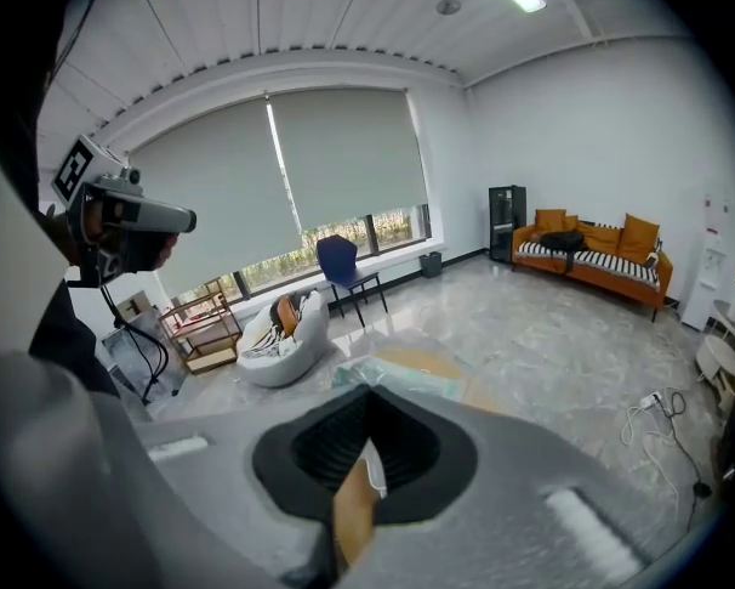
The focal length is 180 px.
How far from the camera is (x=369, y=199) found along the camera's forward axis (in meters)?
2.140

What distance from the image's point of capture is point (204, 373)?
1.493 meters

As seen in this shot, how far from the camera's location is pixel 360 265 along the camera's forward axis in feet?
7.496

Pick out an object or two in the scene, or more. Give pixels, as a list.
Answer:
- pale open box (387, 375)

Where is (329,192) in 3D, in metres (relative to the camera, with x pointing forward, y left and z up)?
(1.950, 0.444, 1.187)

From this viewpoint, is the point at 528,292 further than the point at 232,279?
No

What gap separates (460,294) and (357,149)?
2.080m

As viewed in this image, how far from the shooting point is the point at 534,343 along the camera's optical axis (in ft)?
3.374

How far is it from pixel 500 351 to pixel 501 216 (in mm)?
2087

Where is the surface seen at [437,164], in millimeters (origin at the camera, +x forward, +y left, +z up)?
(2117, -956, 1777)

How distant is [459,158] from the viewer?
7.193 feet

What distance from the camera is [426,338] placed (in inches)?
55.73

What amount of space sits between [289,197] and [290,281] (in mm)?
1005

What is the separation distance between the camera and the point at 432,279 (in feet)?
7.777

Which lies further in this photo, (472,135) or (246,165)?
(472,135)

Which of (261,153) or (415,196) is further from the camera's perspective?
(415,196)

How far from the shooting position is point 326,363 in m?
1.414

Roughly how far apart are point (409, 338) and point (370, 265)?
3.579 feet
